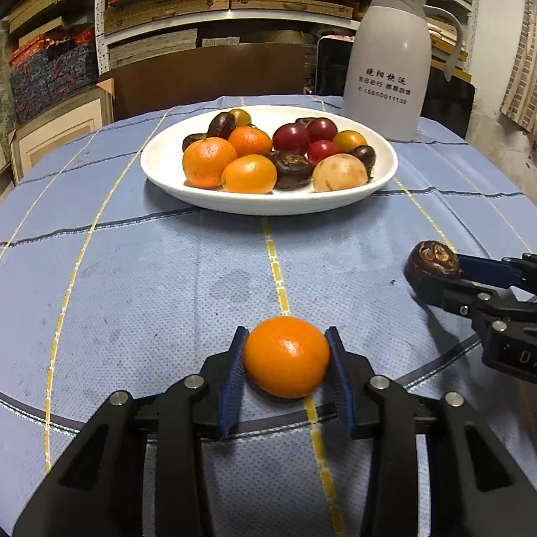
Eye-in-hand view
the orange tangerine, width
Measure in cm. A rough figure will do. Answer: 4 centimetres.
Kindly provide the distance between the white oval plate near column 165, row 162 and the orange tangerine near column 286, row 356. Measure in cm. A rough figure will do. Answer: 23 centimetres.
what is distance of the orange tangerine to the camera
Measure in cm. A rough figure will do. Answer: 9 centimetres.
Figure out whether the white oval plate or the tall grey thermos jug is nearer the camera. Answer: The white oval plate.
